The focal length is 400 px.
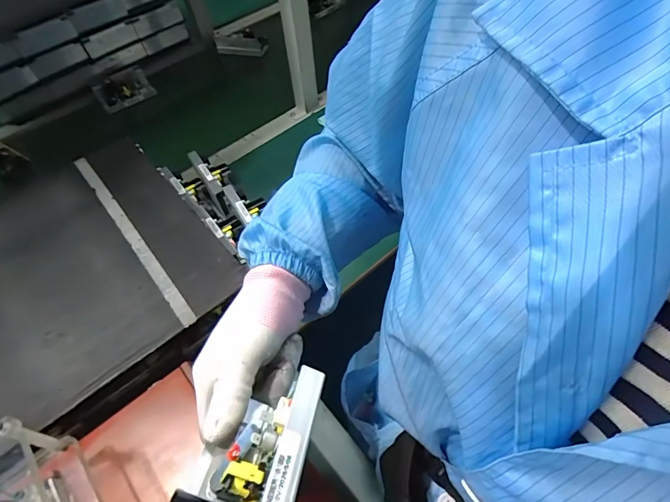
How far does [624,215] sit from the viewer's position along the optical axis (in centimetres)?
13.9

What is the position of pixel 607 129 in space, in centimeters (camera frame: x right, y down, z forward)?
(9.8, -4.4, 14.3)

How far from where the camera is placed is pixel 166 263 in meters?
0.55

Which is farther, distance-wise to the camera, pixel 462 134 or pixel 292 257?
pixel 292 257

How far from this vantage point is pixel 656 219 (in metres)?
0.13

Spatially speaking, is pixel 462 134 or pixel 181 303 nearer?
pixel 462 134

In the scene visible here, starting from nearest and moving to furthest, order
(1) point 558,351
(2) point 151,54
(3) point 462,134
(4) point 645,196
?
(4) point 645,196 → (1) point 558,351 → (3) point 462,134 → (2) point 151,54

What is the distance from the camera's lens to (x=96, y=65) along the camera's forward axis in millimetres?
1002

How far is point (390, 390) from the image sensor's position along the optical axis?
1.063 ft

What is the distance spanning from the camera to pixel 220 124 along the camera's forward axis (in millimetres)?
1175

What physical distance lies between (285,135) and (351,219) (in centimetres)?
58.9

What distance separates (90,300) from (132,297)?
59 millimetres

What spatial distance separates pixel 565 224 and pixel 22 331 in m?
0.62

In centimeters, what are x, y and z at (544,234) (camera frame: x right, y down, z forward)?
(8.4, -0.7, 16.0)

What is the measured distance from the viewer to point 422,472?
1.158 ft

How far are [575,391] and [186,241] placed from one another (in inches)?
20.62

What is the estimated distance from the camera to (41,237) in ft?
2.02

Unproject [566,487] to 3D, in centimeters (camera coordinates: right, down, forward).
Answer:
(10.3, 10.6, 17.9)

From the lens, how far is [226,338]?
0.983 feet

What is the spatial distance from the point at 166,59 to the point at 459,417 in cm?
114.2

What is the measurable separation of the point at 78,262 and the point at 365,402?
0.45m

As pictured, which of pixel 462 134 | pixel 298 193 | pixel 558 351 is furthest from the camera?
pixel 298 193
